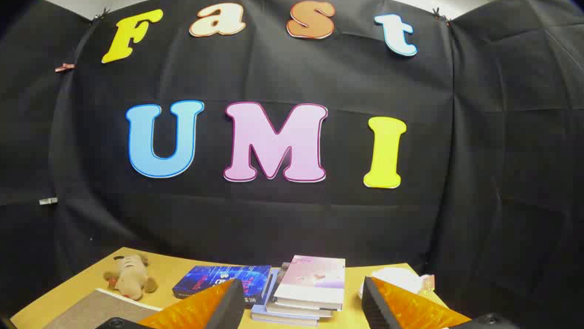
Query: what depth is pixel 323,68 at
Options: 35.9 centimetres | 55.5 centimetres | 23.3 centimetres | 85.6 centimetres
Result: 85.6 centimetres
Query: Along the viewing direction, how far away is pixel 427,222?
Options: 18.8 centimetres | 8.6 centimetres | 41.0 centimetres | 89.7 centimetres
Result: 89.7 centimetres
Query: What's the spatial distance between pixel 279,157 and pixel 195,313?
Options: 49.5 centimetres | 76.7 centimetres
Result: 76.7 centimetres
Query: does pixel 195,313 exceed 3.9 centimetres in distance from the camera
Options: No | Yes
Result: Yes
